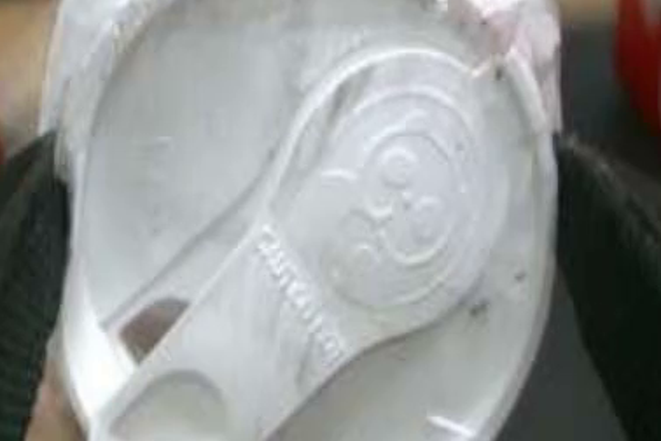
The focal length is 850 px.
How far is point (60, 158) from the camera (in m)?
0.12
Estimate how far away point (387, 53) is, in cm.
11.1
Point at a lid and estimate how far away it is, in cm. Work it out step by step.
Position in the image: (308, 219)
Endpoints: (68, 207), (555, 180)
Size in pixels = sqrt((555 - 68)^2 + (207 - 180)^2) = 488 px
Real size: about 6.7 cm
Depth = focal length * real size / size in pixels = 850 * 6.7 / 488 = 11.7 cm
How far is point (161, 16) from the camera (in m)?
0.11
